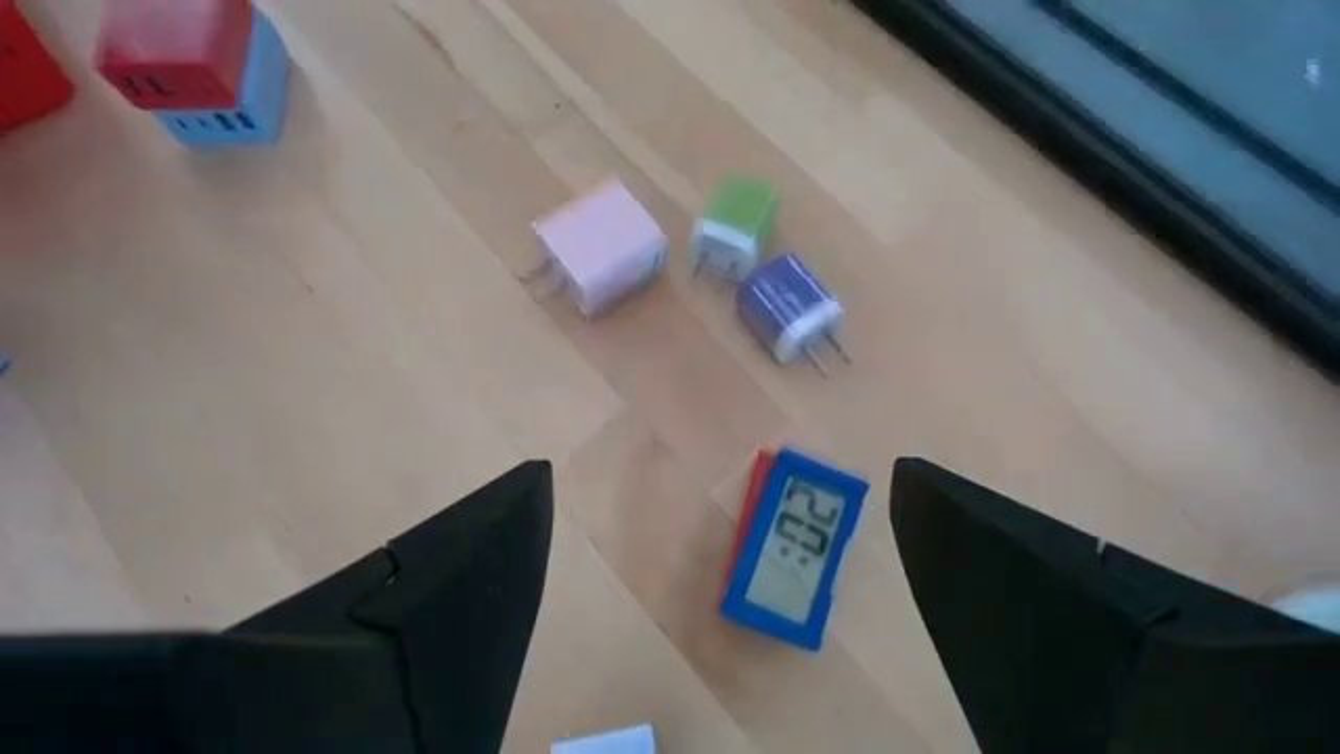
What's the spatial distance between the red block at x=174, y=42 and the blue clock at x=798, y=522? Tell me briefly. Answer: Around 31.6 centimeters.
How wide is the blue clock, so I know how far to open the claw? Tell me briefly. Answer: Around 3.5 centimeters across.
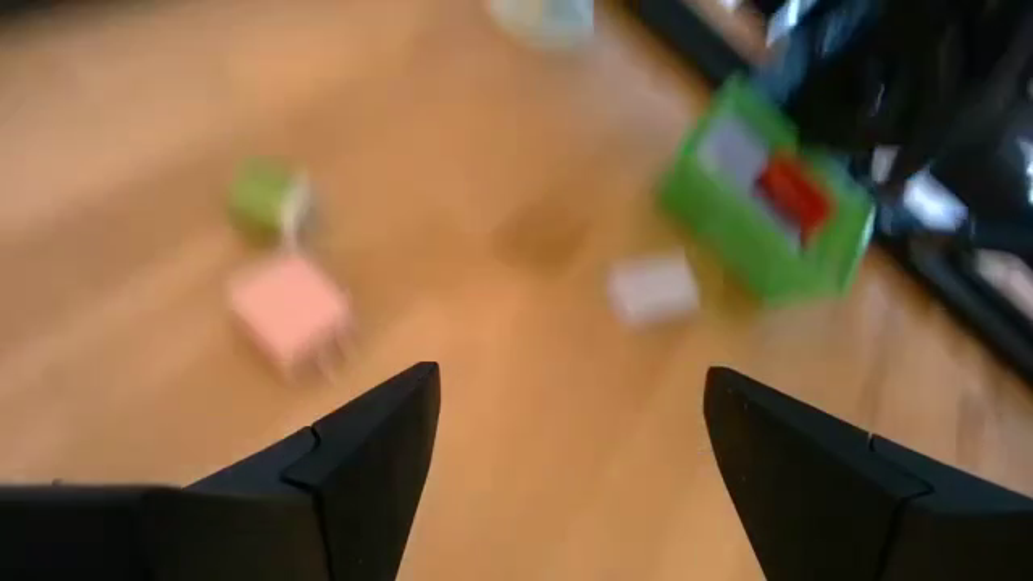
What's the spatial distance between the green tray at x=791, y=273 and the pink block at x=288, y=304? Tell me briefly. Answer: Around 31.8 centimeters.
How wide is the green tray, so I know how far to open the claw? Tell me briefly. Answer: Around 14.9 centimeters across.
